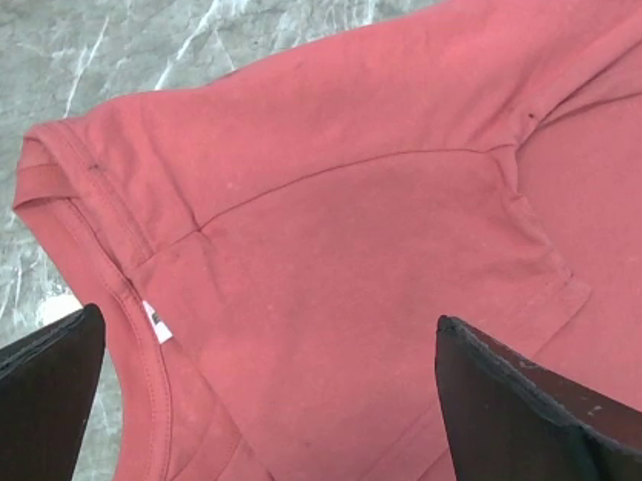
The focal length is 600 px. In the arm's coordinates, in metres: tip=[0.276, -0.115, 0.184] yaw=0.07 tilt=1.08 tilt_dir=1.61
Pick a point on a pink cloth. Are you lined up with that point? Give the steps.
Pink cloth: pixel (318, 202)
Where the gripper would land if it went straight down: (264, 353)
Offset right in the picture: about 0.027 m
Offset up in the picture: about 0.081 m
Picture right, in the arm's axes = (cos(yaw), sin(yaw)) = (cos(0.07), sin(0.07)) = (0.998, 0.070)
Picture up, in the arm's axes = (-sin(yaw), cos(yaw)) = (-0.070, 0.998)
Move = offset right * picture right + offset up * picture up = 0.027 * (0.998, 0.070) + 0.081 * (-0.070, 0.998) = (0.021, 0.083) m
Target = tip + move = (0.276, -0.115) + (0.021, 0.083) = (0.297, -0.032) m
Distance to move = sqrt(0.021^2 + 0.083^2) = 0.086 m
Lined up (within 0.02 m)? 0.086 >= 0.02, so no
